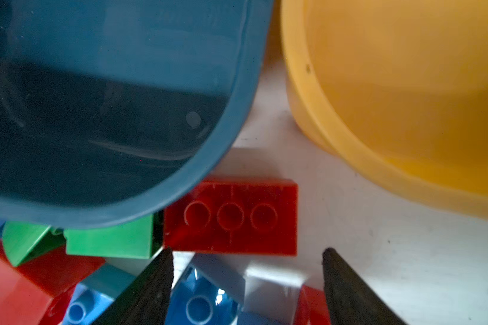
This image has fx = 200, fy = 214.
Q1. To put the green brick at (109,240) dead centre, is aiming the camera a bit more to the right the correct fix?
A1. No.

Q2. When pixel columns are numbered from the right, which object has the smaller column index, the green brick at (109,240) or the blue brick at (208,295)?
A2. The blue brick.

